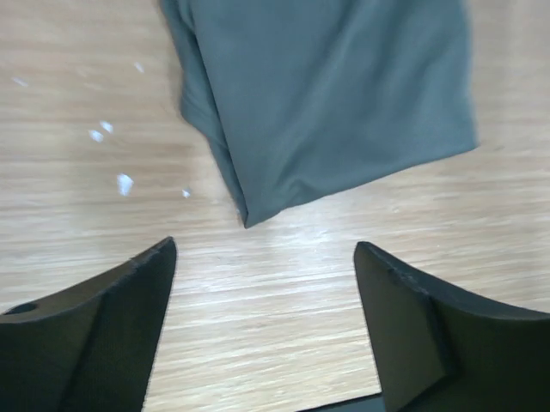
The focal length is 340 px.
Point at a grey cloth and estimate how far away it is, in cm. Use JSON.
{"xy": [315, 98], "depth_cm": 25.7}
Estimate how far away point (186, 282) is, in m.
0.278
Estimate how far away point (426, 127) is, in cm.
28.2
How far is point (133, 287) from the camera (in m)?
0.102
